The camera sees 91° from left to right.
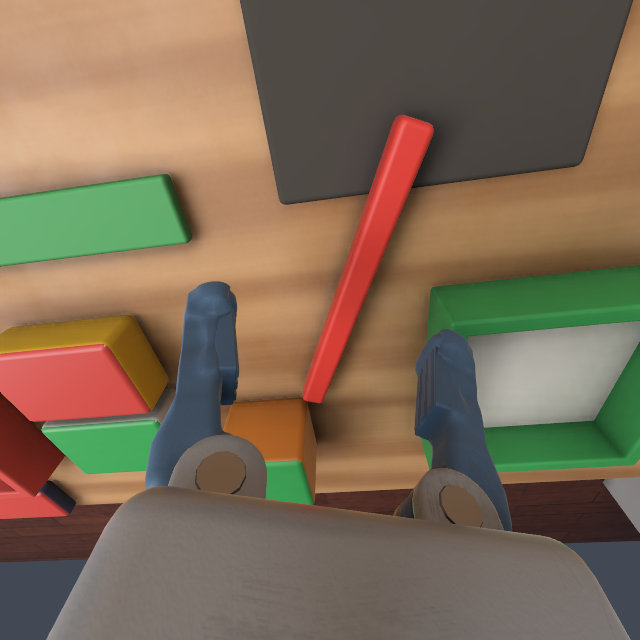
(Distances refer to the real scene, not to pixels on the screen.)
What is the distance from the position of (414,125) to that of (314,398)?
0.499ft

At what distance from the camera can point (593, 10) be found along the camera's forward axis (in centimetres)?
10.4

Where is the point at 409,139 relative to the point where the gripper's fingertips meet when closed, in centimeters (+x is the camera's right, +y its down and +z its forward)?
(2.8, -6.9, -1.0)

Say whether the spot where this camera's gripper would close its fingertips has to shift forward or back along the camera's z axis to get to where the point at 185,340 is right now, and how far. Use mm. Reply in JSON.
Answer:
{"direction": "back", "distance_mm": 33}

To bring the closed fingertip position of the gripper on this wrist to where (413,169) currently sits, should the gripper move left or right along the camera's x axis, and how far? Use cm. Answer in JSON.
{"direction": "right", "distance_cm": 3.1}

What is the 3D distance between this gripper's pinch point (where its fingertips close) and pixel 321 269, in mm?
50

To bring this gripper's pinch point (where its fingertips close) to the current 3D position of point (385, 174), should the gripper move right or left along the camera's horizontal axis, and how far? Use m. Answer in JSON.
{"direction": "right", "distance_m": 0.021}

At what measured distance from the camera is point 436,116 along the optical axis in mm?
121

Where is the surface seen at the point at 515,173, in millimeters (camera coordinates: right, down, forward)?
(83, -62, 133)

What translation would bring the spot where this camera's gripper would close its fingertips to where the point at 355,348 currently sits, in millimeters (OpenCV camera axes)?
(17, 14, 70)

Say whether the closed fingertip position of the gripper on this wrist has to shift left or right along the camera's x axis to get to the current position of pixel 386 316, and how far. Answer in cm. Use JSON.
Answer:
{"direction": "right", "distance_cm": 3.3}

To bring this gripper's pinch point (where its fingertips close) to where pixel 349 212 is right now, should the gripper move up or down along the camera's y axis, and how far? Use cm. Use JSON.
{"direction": "up", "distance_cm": 5.3}

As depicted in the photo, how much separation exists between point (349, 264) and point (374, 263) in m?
0.011

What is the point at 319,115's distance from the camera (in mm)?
122

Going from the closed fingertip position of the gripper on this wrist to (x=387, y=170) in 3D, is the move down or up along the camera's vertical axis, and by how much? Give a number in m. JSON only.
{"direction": "up", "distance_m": 0.060}

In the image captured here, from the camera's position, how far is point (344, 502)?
6.049 feet

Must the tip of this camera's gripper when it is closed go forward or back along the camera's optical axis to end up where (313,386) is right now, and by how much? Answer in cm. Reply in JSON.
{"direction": "forward", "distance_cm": 6.9}

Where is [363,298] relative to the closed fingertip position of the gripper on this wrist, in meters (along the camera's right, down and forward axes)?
(0.017, -0.014, 0.031)

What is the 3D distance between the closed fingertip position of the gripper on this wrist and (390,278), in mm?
59
